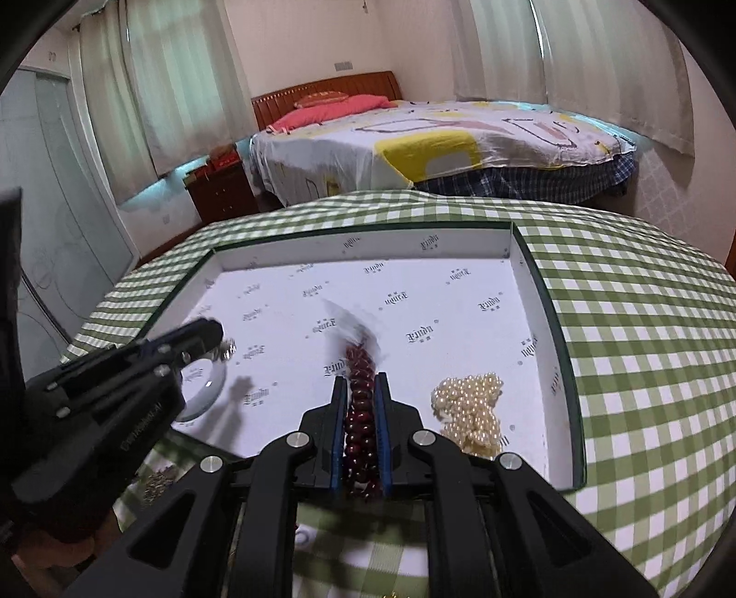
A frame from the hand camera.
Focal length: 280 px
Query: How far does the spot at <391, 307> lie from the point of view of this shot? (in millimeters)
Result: 214 mm
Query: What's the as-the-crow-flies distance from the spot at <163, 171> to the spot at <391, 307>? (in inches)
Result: 94.4 in
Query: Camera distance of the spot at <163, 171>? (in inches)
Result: 63.8 in
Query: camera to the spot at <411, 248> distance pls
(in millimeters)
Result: 250 mm
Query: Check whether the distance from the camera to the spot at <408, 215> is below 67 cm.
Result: Yep
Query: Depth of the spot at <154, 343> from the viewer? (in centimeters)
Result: 11.8 cm
